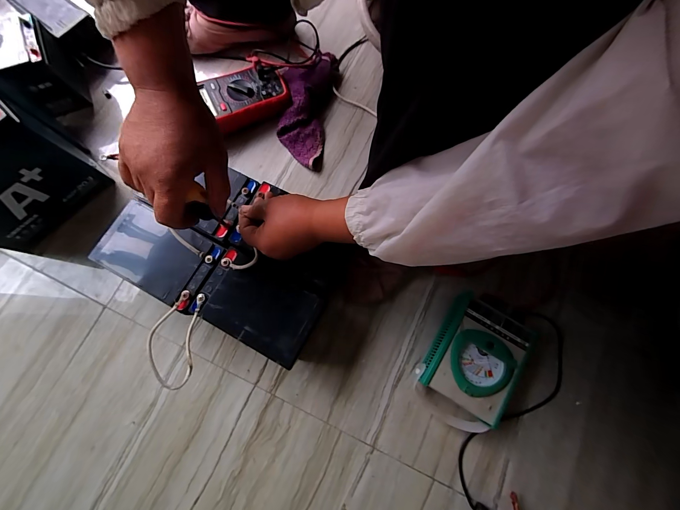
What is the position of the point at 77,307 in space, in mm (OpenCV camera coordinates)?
(-420, 83, 456)

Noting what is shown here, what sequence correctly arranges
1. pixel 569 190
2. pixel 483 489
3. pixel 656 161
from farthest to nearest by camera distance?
1. pixel 483 489
2. pixel 569 190
3. pixel 656 161

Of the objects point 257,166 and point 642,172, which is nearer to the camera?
point 642,172

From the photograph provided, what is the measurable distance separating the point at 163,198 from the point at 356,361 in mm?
345

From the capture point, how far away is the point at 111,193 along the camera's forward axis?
497 millimetres

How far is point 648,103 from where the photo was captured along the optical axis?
107mm

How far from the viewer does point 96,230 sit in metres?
0.488

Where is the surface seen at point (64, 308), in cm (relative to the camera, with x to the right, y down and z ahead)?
(-44.2, 8.6, 45.7)

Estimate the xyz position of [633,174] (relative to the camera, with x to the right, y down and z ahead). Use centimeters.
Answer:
(12.6, -3.4, 12.3)

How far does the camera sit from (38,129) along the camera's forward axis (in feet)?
1.259

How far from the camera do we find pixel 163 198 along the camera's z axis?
26.7cm

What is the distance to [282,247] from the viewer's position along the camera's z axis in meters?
0.322

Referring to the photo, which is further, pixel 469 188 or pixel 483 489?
pixel 483 489

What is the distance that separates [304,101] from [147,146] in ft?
1.040

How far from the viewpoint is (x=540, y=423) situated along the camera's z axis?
0.453 metres

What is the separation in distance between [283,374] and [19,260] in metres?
0.472

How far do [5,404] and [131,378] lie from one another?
0.604 feet

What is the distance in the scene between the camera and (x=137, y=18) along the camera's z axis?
0.219 metres

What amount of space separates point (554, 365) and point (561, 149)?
45.7 centimetres

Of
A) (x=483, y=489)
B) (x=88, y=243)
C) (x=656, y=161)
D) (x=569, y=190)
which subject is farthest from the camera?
(x=88, y=243)

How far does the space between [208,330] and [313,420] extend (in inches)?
8.42

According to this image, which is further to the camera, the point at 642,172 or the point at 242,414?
the point at 242,414

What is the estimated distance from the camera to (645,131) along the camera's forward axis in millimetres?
111
